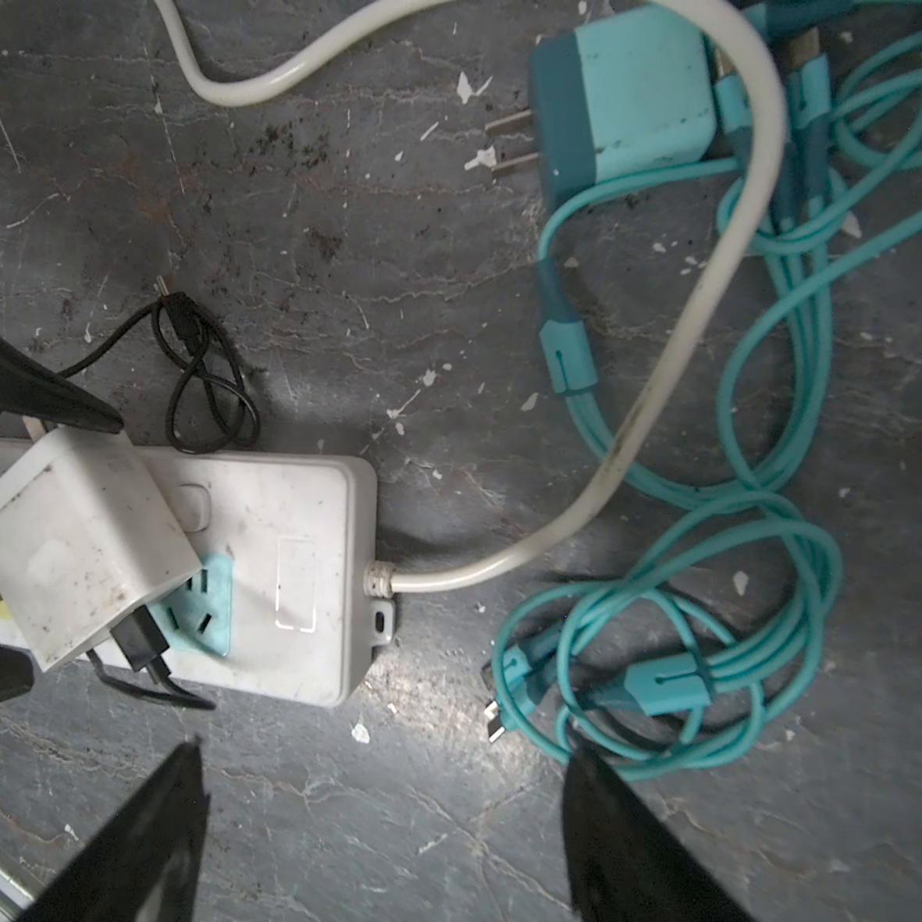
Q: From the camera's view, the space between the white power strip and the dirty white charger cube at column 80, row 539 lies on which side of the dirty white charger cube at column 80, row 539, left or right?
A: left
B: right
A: B: right
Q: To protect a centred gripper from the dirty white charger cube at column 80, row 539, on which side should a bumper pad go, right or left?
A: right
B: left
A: B: left
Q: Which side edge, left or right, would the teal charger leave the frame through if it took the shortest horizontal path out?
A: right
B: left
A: A: right
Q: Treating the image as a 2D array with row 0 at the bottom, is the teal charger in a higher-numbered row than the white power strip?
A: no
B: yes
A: B: yes
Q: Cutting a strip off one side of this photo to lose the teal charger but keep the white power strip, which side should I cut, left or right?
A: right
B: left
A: A: right
